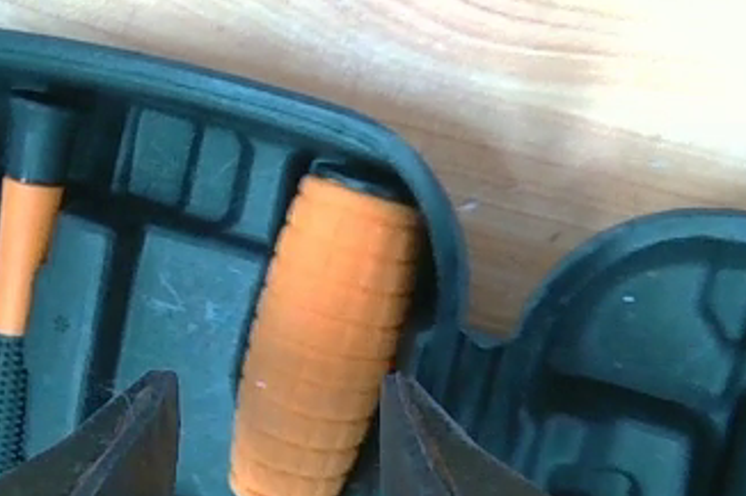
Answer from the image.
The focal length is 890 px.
To blur out the part of the black tool case located at x=717, y=373 for privacy, which half of the image can stay sharp, right or left?
=> Left
To tow the black tool case located at x=717, y=373 further from the centre of the photo, which side of it should the rope be tied to, left or right?
=> Right
